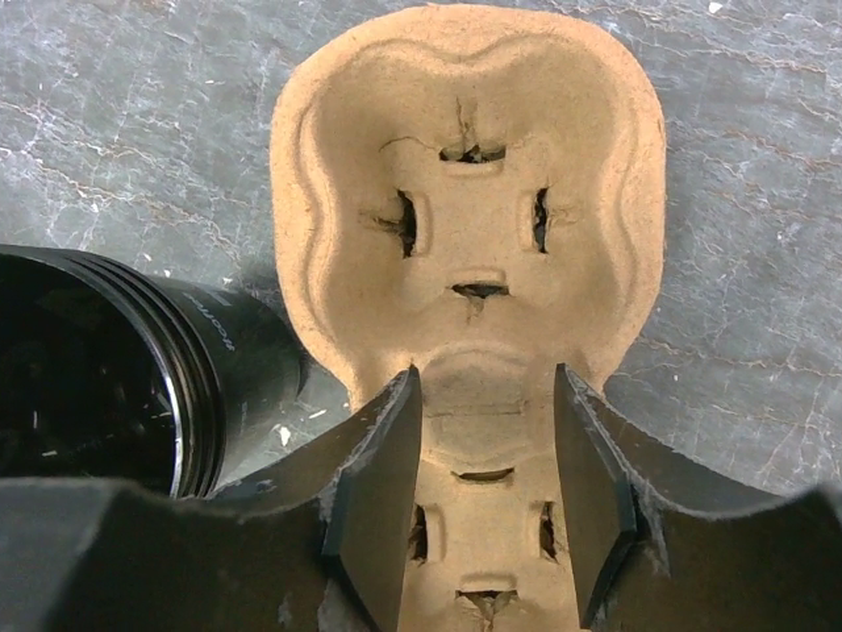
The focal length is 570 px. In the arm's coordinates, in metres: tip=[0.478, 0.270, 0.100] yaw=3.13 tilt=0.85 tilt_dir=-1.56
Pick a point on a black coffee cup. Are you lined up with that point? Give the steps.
Black coffee cup: at (121, 374)
Spot straight below the gripper: (487, 380)
Offset right in the picture ≈ -0.132 m
Offset up in the picture ≈ -0.007 m
Picture right, in the arm's axes = (cos(yaw), sin(yaw)) = (cos(3.13), sin(3.13)) = (-1.000, 0.012)
Picture up, in the arm's axes = (-sin(yaw), cos(yaw)) = (-0.012, -1.000)
Move = offset right * picture right + offset up * picture up = -0.132 * (-1.000, 0.012) + (-0.007) * (-0.012, -1.000) = (0.132, 0.005) m
Goal = tip + move = (0.478, 0.270) + (0.132, 0.005) = (0.610, 0.275) m
Length of the move = sqrt(0.132^2 + 0.005^2) = 0.132 m
Lined up (within 0.02 m)? 0.132 >= 0.02, so no
